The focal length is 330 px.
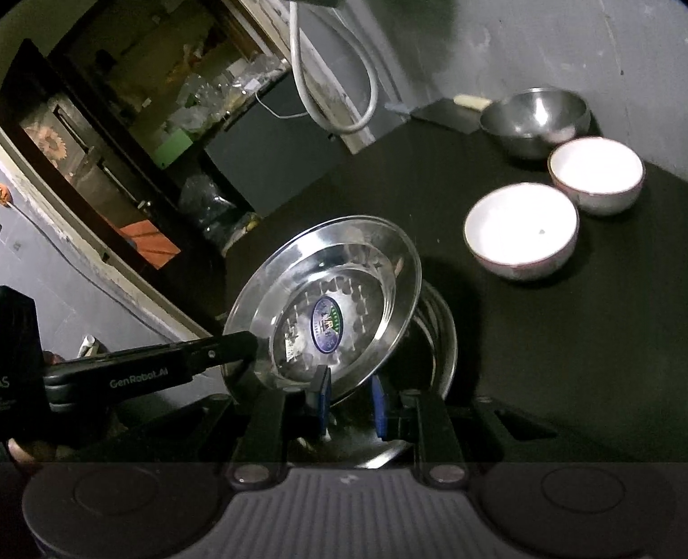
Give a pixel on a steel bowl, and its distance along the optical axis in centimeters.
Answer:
(534,122), 29.7 centimeters

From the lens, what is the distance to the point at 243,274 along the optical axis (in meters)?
0.472

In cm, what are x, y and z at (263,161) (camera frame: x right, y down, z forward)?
(-28.4, -41.7, 110.0)

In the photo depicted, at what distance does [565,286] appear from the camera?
0.645 ft

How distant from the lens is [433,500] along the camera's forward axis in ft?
0.146

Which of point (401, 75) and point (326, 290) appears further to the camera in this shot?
point (401, 75)

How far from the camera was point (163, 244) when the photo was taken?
4.968ft

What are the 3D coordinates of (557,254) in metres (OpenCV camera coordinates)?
(0.134, -0.017, 0.178)

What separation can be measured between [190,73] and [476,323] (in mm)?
2003

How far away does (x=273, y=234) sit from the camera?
0.503 m

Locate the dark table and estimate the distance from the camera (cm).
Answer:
(548, 366), 17.1 cm

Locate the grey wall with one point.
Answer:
(525,29)

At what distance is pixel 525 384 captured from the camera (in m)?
0.173

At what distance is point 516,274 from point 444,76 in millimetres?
439

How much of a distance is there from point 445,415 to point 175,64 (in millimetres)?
2087

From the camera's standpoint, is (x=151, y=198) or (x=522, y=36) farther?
(x=151, y=198)

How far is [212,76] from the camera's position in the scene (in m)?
1.555

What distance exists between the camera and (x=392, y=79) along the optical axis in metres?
0.647

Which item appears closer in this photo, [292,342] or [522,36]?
[292,342]

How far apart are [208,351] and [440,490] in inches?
6.44
